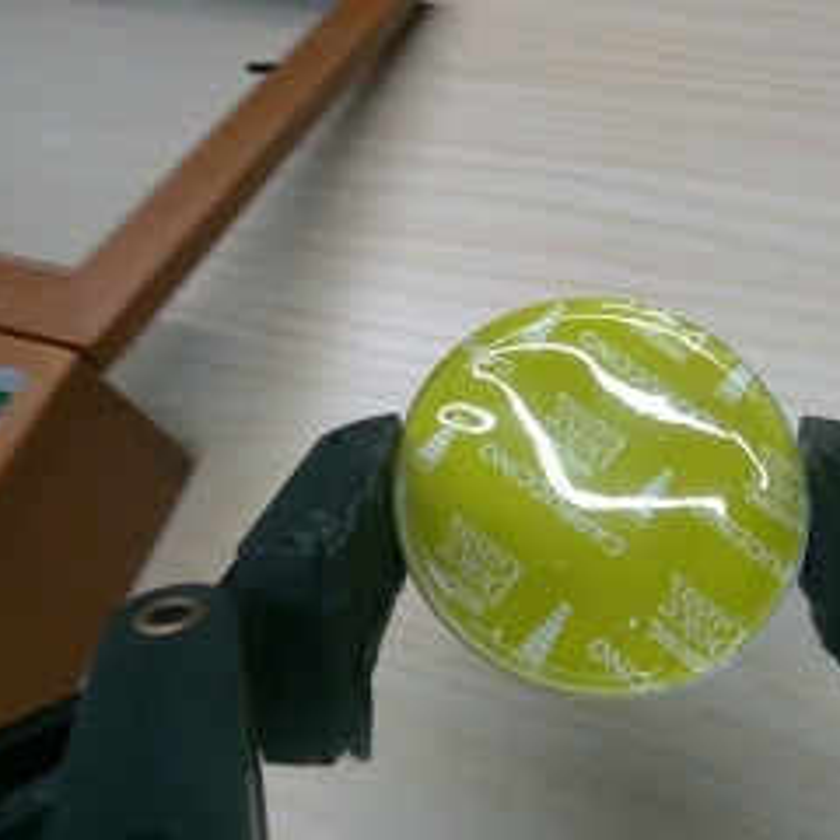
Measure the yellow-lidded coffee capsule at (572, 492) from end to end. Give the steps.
Real span ~ 4.6 cm
Edges: (401, 474), (808, 519)
Apparent span = sqrt((808 - 401)**2 + (519 - 474)**2) = 409 px
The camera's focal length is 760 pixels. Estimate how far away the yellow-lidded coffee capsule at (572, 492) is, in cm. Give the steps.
Distance = focal length * real span / apparent span = 760 * 4.6 / 409 = 8.5 cm
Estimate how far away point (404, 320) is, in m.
0.208
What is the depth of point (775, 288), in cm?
20.1
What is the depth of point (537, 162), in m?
0.231
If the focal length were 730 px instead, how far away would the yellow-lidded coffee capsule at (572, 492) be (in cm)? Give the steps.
Distance = focal length * real span / apparent span = 730 * 4.6 / 409 = 8.2 cm
